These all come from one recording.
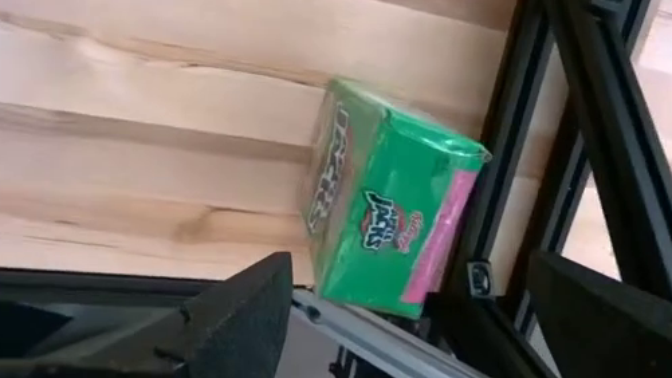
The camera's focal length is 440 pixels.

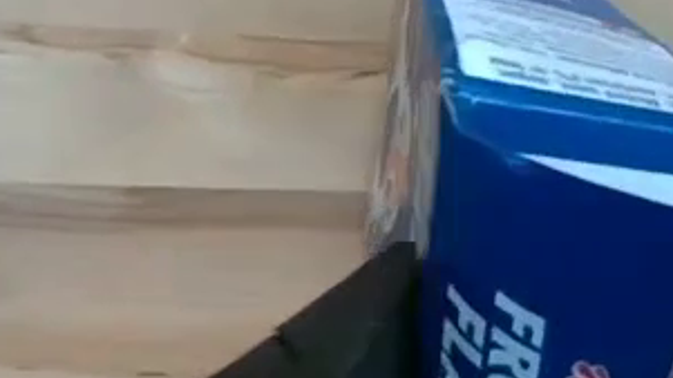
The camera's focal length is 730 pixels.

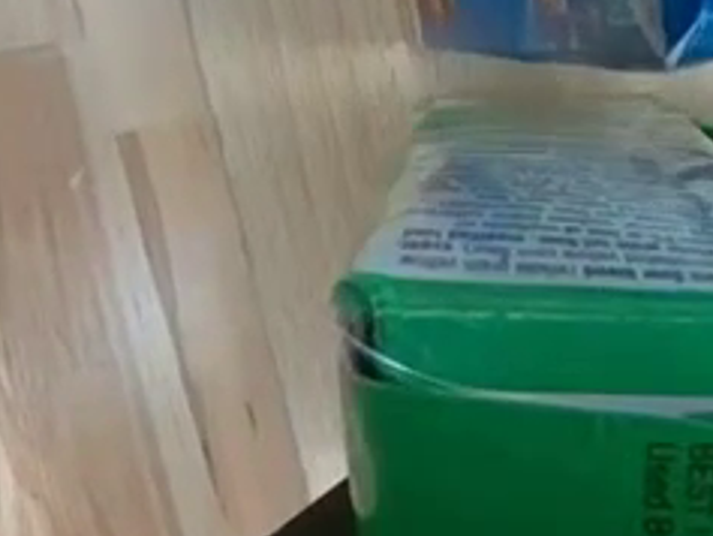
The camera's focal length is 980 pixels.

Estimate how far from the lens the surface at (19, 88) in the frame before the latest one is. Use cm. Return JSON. {"answer_cm": 21.0}
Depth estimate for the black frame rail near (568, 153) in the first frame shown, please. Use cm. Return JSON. {"answer_cm": 27.1}
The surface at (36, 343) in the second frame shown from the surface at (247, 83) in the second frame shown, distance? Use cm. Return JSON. {"answer_cm": 11.1}
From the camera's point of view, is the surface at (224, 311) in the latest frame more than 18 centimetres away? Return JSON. {"answer": true}
